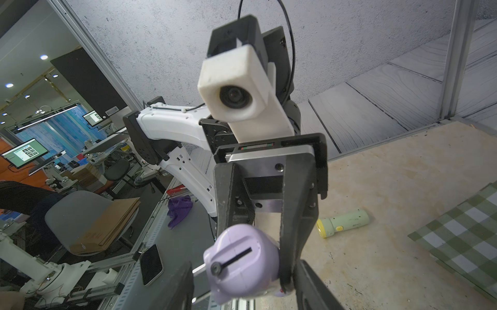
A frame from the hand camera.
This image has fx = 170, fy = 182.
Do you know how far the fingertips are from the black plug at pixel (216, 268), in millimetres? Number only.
17
